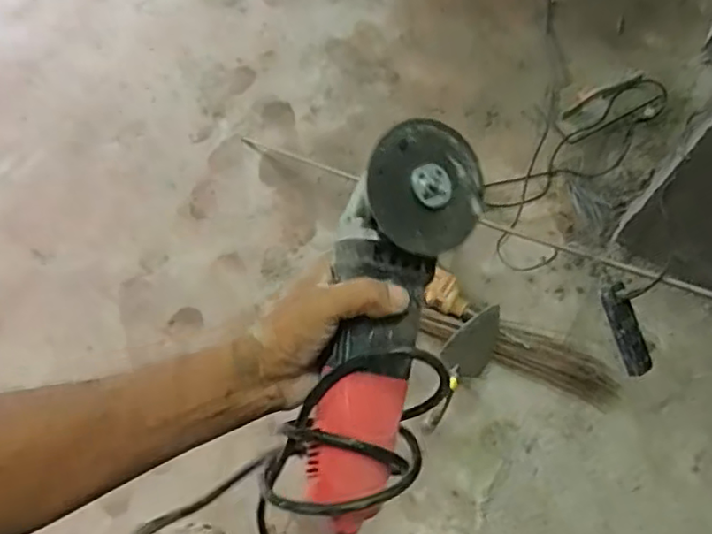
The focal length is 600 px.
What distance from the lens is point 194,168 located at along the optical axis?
5.722 ft

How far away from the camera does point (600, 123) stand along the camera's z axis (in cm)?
184.7

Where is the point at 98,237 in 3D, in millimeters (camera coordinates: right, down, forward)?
(-719, -83, 1662)

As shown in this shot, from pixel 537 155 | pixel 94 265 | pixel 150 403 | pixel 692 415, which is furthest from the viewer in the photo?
pixel 537 155

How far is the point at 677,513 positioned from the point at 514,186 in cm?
90.6

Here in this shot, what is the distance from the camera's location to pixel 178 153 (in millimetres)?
1758

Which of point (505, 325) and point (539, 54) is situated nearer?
point (505, 325)

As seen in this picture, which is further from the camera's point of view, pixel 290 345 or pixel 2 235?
pixel 2 235

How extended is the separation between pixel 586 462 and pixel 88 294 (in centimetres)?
130.1

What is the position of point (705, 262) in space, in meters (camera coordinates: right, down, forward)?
(0.874, -0.012, 1.532)

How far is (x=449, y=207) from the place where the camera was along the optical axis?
17.13 inches

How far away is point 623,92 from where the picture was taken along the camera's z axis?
6.282 ft

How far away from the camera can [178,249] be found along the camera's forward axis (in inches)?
63.82

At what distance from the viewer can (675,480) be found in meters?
1.381

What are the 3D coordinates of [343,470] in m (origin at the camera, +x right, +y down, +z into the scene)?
(-0.009, 0.148, 0.436)

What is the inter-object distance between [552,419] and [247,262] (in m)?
0.870

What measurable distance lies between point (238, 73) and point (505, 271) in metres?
1.046

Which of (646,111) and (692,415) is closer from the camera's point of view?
(692,415)

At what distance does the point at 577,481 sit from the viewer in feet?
4.521

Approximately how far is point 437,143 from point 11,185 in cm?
164.2

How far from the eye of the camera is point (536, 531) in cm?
132.5

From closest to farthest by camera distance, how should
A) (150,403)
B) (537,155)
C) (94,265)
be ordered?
(150,403)
(94,265)
(537,155)

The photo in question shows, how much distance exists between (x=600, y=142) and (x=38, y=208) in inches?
64.58
